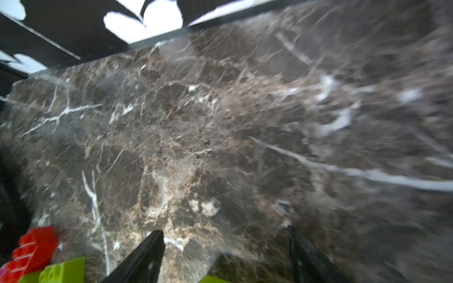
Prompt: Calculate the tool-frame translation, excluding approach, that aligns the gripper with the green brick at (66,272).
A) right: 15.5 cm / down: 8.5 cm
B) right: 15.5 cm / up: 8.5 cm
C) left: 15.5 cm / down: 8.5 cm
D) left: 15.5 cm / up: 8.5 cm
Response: C)

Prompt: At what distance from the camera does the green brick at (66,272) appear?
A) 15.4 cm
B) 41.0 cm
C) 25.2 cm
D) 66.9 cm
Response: A)

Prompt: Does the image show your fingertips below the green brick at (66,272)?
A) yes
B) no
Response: B)

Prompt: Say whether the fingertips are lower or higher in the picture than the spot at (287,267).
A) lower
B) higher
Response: B)

